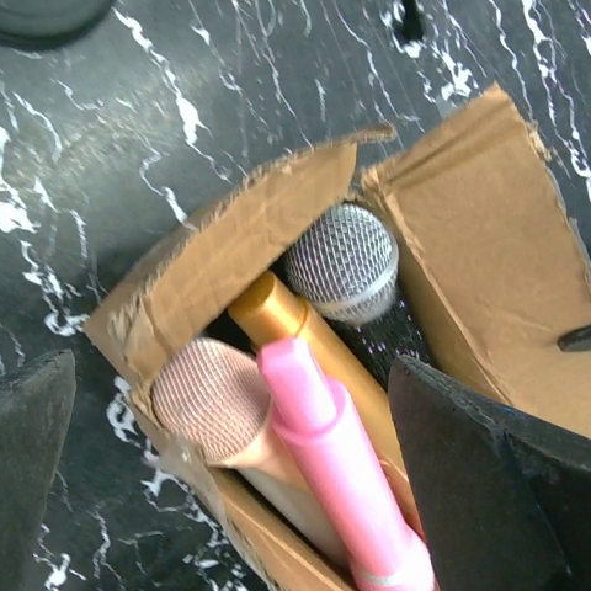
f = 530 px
Estimate the left/right move needed to align the gripper with the box at 495,273.
1: 4.6 inches left 2: 4.6 inches right
2
Is the gripper's aim off the pink microphone at 318,427 by no more than 1.1 inches?
1: No 2: Yes
1
Need depth of the pink microphone at 318,427 from the camera.
1: 5.6 inches 2: 8.0 inches
2
Project the fingertip-to-box at 495,273 vector onto the approach axis: how long is it?
1: 3.1 inches 2: 5.8 inches
1
